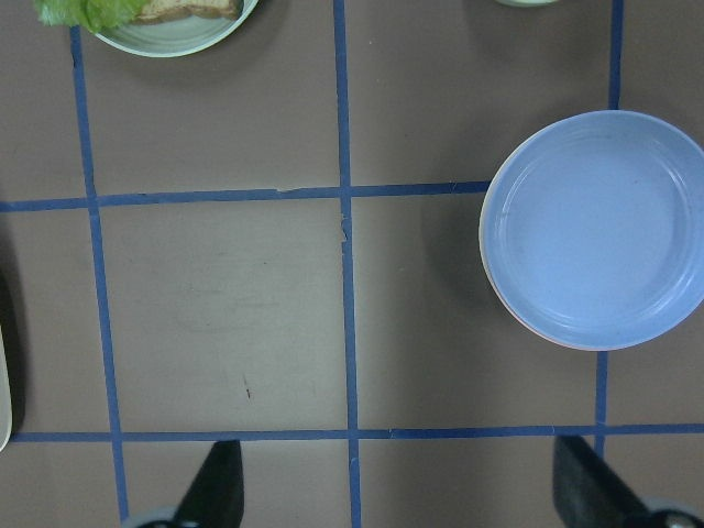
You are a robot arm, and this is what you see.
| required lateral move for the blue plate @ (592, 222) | Right |
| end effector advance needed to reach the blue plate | 12.4 inches |
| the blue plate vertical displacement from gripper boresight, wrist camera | Up: 2.4 inches |
